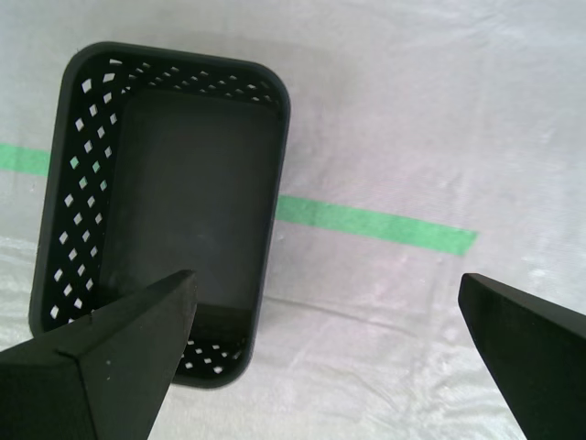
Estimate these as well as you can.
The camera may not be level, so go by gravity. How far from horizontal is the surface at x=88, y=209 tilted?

87 deg.

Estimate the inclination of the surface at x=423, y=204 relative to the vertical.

90 deg.

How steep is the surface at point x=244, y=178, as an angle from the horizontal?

1 deg.

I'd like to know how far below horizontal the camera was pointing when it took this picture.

87 deg.

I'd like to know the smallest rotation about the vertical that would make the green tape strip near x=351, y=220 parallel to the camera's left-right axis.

11 deg.

